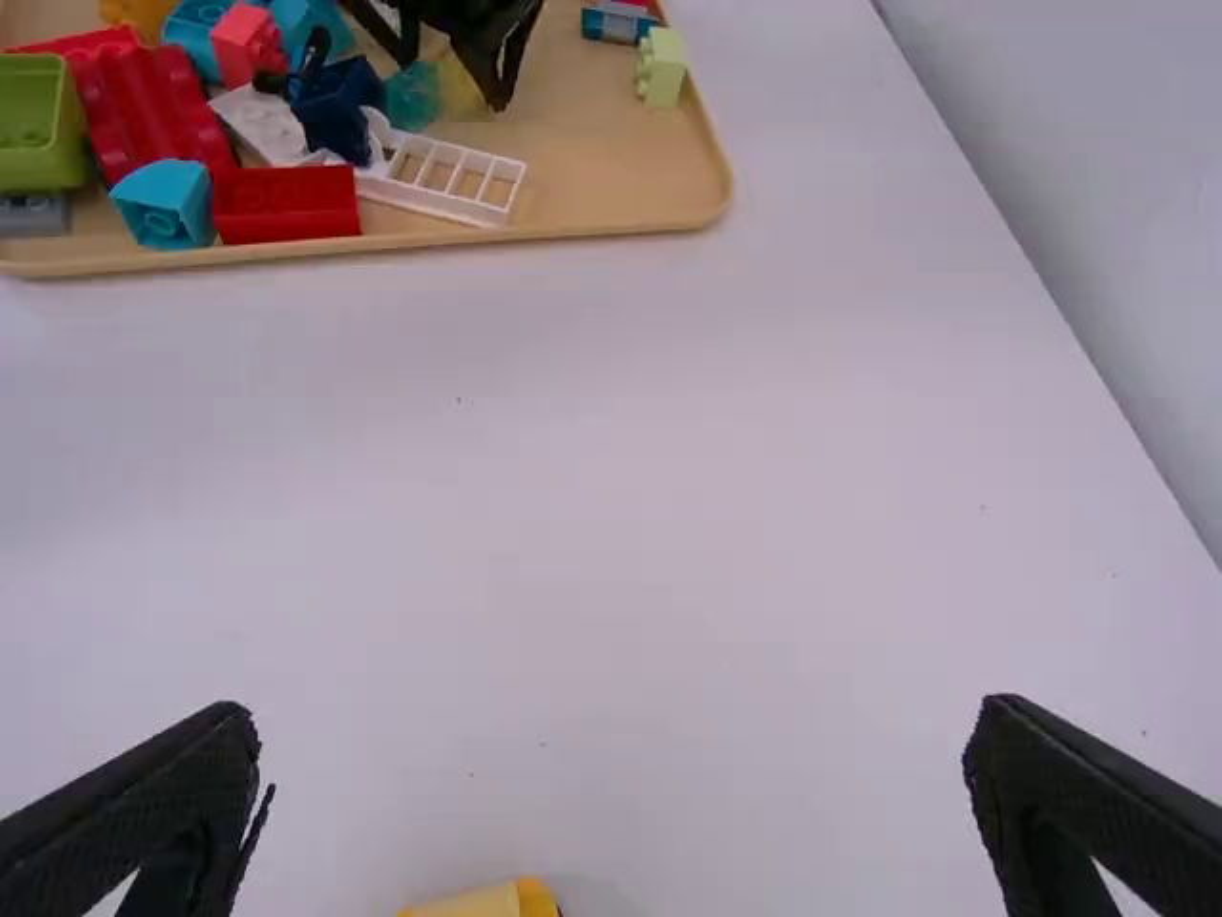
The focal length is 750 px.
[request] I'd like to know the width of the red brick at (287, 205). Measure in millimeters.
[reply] About 35 mm.
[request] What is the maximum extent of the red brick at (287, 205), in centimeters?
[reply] It comes to about 6.4 cm.
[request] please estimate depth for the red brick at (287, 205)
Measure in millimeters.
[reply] Depth: 349 mm.
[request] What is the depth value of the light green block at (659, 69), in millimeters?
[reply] The depth is 434 mm.
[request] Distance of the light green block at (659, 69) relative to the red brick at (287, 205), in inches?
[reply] Somewhere around 8.9 in.
